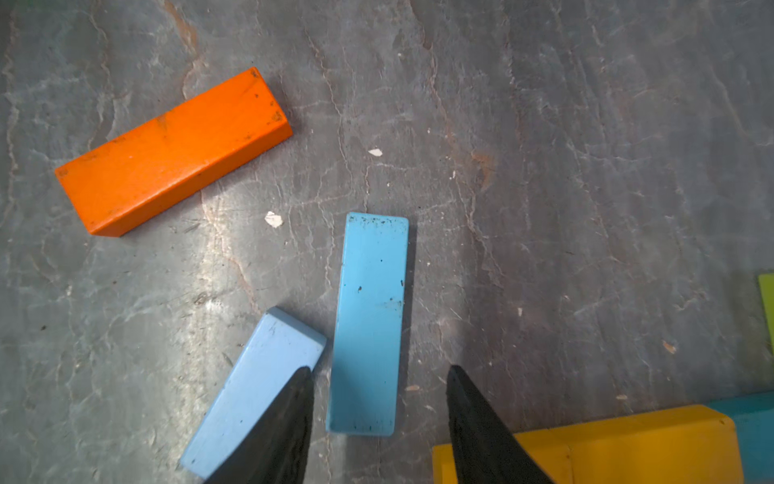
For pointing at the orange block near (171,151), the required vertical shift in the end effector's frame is up.
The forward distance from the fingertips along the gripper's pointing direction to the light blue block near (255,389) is 0.8 centimetres.
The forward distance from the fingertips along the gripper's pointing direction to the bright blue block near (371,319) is 2.8 centimetres.
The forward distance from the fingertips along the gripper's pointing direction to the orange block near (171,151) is 5.3 centimetres.
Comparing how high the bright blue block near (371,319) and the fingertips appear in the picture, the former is higher.
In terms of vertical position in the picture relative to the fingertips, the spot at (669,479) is further down.
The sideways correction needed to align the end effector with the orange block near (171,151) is 8.9 centimetres left.
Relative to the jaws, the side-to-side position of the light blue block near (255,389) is 5.1 centimetres left.
